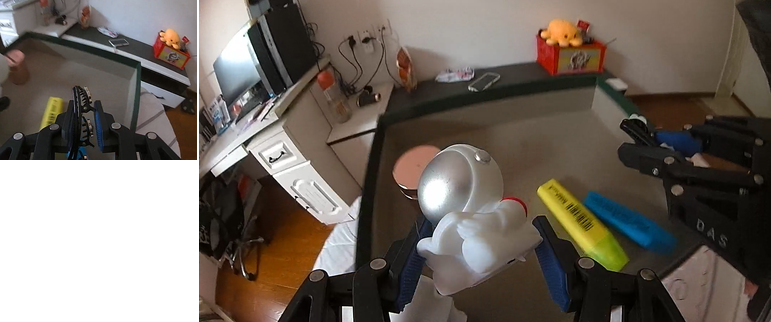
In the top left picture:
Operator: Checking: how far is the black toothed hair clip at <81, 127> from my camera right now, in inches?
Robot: 3.8 in.
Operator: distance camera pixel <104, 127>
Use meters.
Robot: 0.077 m.
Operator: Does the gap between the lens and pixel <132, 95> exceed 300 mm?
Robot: No.
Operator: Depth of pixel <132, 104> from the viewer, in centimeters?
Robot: 18.4 cm.
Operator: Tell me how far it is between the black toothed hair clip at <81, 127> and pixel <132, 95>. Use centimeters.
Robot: 12.8 cm.
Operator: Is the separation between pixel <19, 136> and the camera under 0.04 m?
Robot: No.
